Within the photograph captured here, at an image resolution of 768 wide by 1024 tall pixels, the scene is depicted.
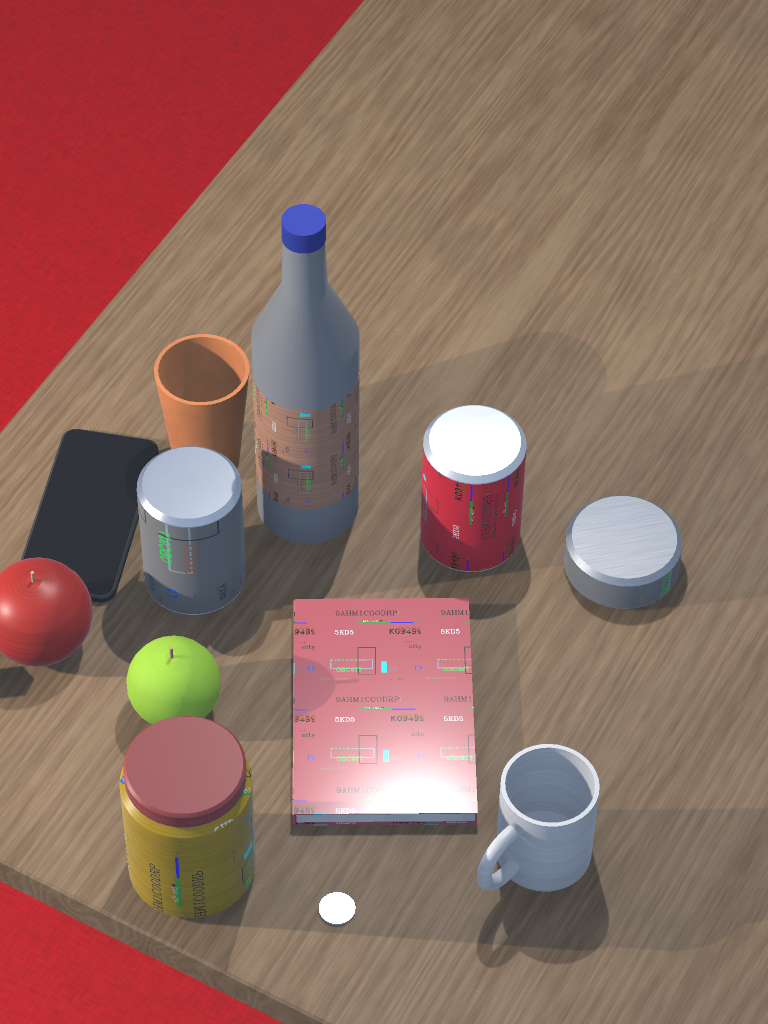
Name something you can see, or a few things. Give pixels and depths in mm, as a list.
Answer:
- cup (204, 393): 2198 mm
- mug (543, 820): 2014 mm

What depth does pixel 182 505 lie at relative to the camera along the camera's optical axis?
6.726ft

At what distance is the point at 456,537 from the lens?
2121mm

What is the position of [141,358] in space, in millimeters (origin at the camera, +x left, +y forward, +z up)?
(189, 2284, 120)

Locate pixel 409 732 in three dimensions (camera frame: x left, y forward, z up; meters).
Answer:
(-0.018, 2.047, -0.154)

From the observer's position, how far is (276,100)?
342.5cm

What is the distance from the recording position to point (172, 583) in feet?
6.881

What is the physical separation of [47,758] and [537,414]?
478mm

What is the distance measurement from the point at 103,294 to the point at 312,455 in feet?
3.874

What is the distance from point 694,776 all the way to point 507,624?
0.183 metres

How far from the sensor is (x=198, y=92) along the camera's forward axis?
3.432 m

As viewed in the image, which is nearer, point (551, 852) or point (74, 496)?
point (551, 852)

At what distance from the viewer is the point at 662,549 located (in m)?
2.125

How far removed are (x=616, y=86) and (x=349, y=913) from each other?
845 millimetres

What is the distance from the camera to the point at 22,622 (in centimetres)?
204.5

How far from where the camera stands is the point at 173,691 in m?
2.020

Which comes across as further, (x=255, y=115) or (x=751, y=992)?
(x=255, y=115)

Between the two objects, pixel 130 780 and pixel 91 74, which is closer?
pixel 130 780
